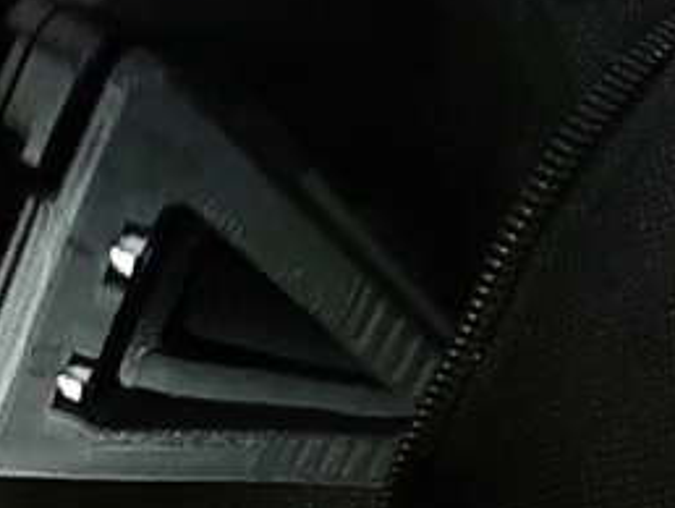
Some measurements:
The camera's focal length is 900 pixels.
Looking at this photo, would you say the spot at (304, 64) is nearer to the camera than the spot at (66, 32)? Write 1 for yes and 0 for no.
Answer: 0
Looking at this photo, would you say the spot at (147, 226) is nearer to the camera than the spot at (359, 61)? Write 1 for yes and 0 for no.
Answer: 1
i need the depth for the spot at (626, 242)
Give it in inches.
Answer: approx. 6.2 in
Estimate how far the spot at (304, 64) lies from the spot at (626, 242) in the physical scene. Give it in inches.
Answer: approx. 3.7 in
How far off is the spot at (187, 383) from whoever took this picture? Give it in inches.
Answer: approx. 5.7 in
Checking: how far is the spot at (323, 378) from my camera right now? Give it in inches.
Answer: approx. 5.9 in
